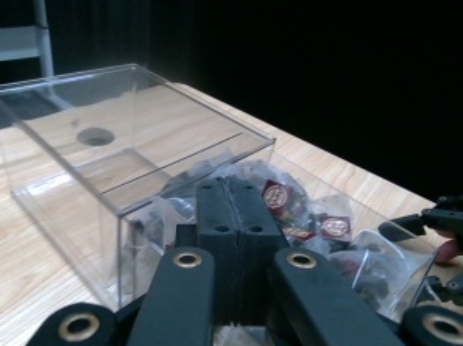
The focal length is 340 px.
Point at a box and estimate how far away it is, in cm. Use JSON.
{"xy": [108, 137], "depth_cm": 39.3}
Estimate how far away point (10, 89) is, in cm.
28.2
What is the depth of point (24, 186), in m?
0.30
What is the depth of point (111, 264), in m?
0.21
